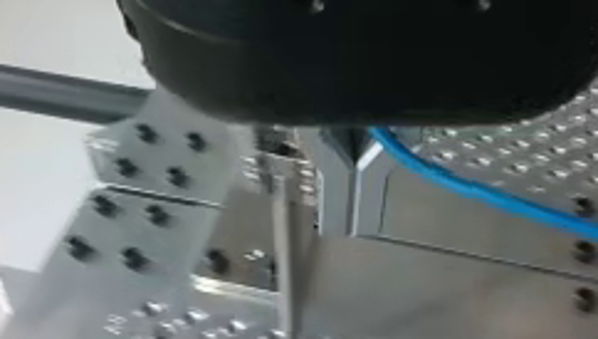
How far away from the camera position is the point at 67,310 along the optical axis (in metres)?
0.344

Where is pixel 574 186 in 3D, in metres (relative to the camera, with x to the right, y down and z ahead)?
(0.148, 0.009, 0.405)

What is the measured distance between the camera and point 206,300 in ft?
1.142

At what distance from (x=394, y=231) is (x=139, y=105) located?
208 millimetres

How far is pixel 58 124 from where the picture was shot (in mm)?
1508

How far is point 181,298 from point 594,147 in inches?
9.71

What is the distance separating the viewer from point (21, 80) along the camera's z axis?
1.692 ft

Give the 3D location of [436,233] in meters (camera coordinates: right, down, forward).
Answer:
(0.069, 0.033, 0.380)

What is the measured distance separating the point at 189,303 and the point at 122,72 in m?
1.330

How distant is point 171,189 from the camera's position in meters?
0.401

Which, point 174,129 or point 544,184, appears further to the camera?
point 174,129

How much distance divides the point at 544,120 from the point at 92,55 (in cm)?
136.4

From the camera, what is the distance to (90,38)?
5.567 ft

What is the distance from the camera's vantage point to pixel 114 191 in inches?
15.79

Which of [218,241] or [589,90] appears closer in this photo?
[218,241]

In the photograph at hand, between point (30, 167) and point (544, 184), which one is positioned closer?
point (544, 184)

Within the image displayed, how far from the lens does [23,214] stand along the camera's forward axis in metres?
1.345

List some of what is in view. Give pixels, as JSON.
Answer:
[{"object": "thin post", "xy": [285, 266]}]
